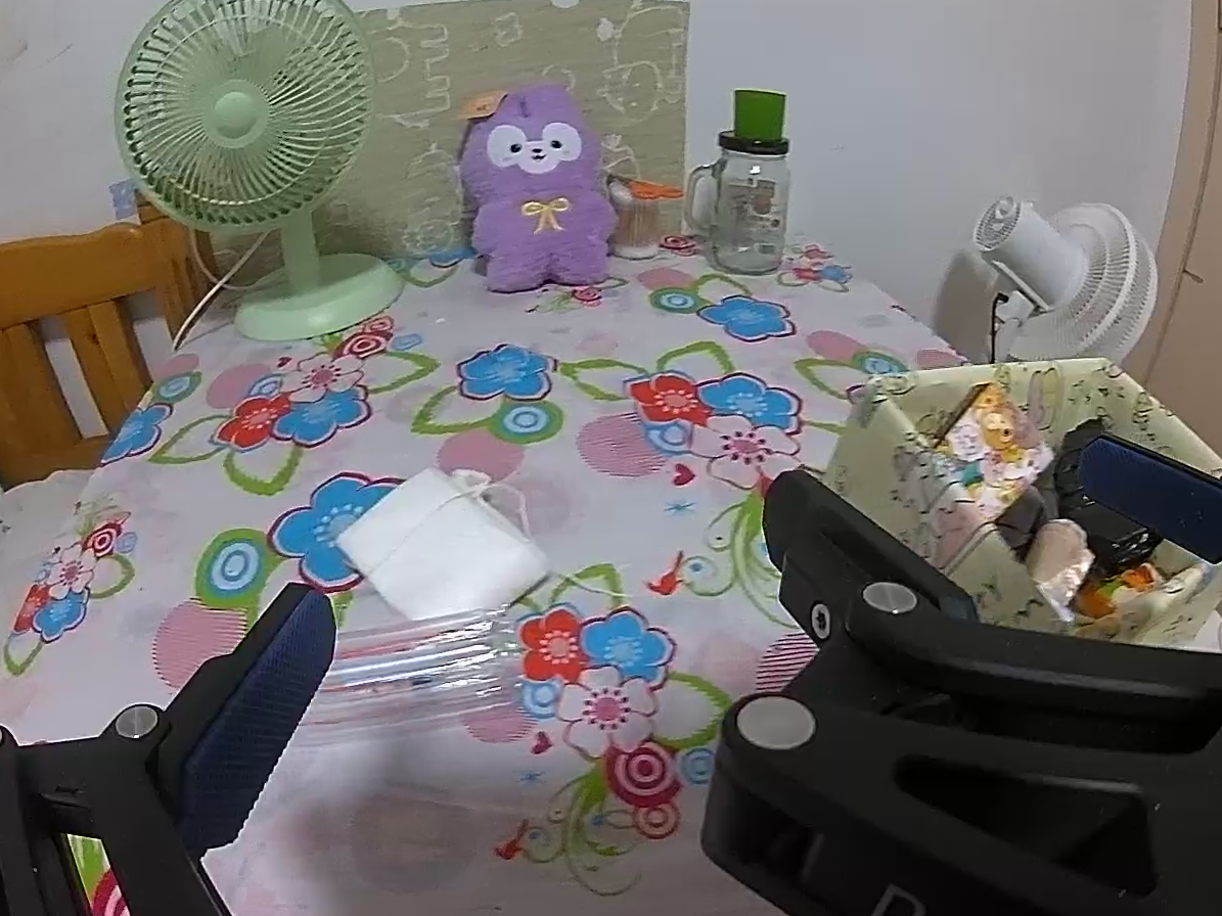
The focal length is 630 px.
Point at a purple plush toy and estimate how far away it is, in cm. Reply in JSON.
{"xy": [531, 164], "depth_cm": 56.2}
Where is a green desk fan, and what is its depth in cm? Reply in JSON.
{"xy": [240, 112], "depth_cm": 36.6}
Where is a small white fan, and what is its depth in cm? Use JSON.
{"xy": [1082, 265], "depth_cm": 64.6}
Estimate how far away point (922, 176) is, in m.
0.753
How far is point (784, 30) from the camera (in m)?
0.621
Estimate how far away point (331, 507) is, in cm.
33.9
